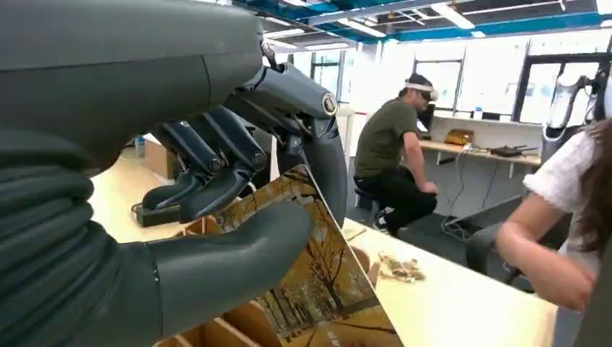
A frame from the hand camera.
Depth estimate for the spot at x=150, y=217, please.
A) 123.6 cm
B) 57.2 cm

B

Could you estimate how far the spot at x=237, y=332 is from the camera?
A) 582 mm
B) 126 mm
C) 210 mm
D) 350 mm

C

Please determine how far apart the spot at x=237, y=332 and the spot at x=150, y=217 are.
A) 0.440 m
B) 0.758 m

A

